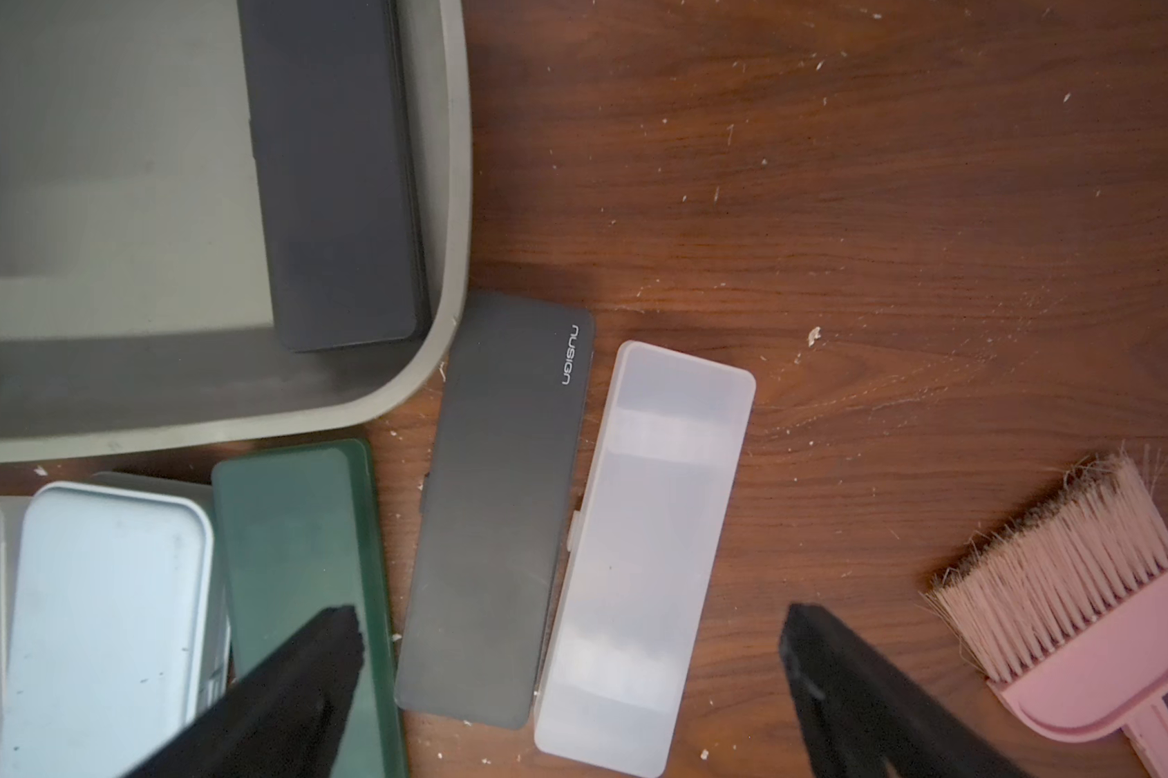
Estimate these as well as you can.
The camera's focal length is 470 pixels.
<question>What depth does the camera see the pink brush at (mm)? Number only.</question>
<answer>247</answer>
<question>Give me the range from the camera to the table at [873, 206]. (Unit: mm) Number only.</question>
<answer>258</answer>
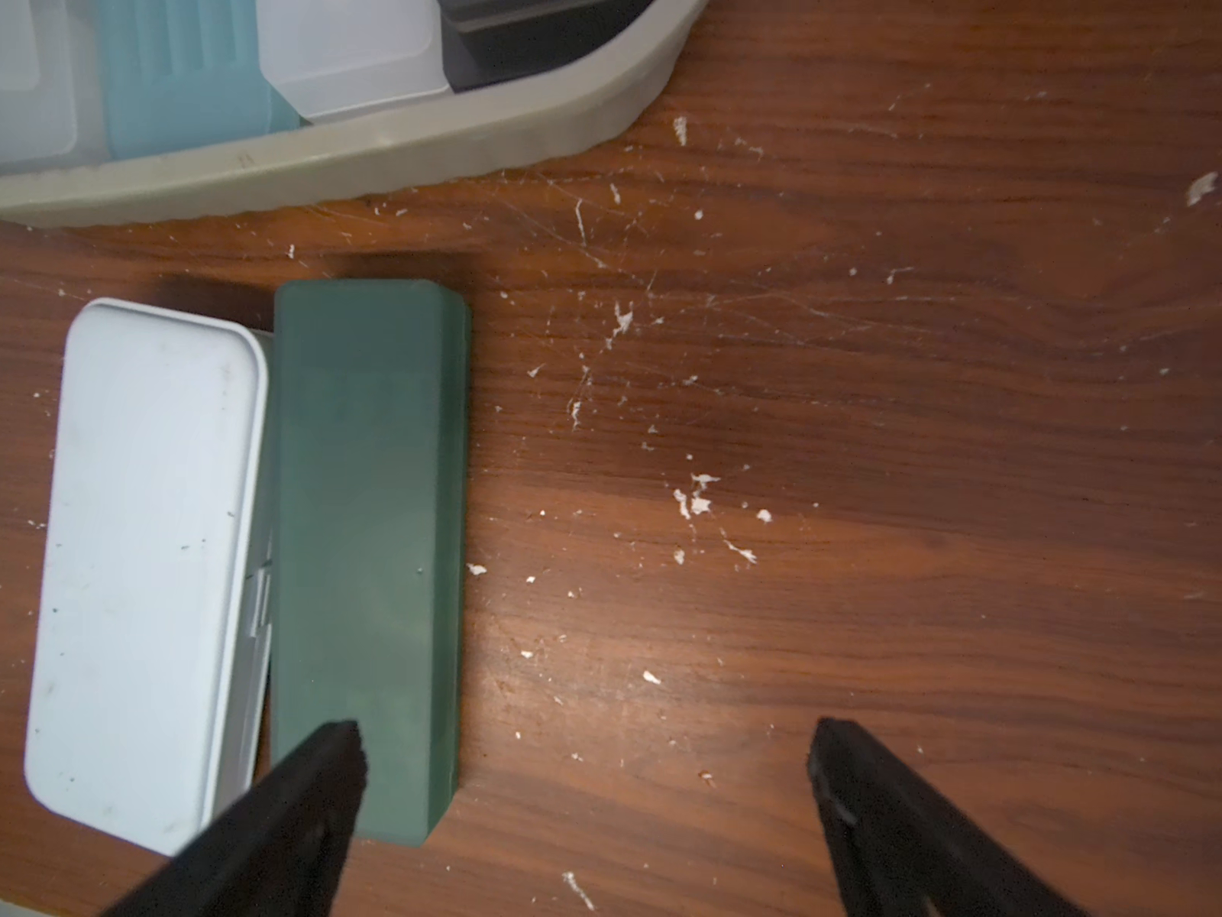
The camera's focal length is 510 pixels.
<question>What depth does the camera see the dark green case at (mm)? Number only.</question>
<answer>192</answer>
